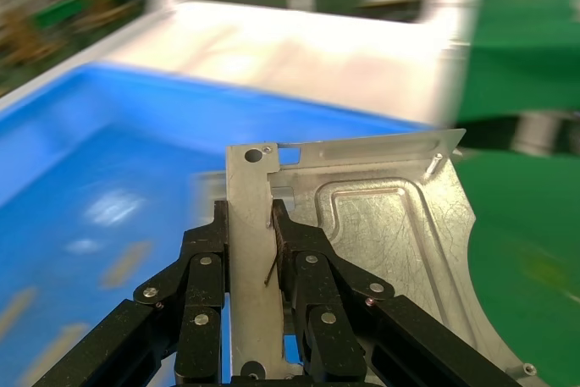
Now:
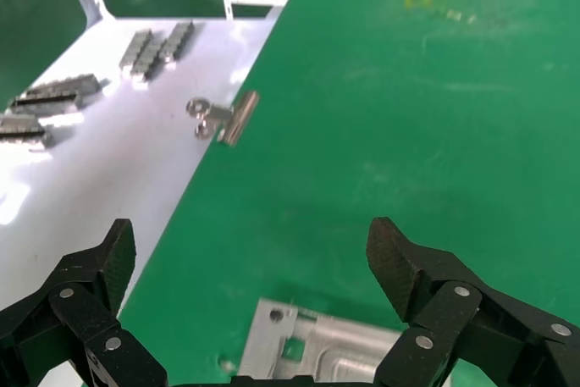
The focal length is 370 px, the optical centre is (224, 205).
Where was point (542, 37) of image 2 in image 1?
out of view
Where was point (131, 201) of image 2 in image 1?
out of view
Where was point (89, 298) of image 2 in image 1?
on the gripper
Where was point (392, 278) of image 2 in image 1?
on the gripper
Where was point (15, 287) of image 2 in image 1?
out of view
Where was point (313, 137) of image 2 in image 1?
out of view
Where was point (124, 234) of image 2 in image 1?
on the gripper
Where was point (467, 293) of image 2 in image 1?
on the gripper
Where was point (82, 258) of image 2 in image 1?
on the gripper
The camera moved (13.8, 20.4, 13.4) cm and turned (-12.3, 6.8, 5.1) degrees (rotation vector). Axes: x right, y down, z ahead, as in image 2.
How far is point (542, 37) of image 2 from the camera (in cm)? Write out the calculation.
Same point in image 1: out of view, so can't triangulate
Estimated depth ~ 36.0 cm
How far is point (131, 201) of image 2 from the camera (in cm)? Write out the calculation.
Same point in image 1: out of view, so can't triangulate
Estimated depth ~ 46.7 cm
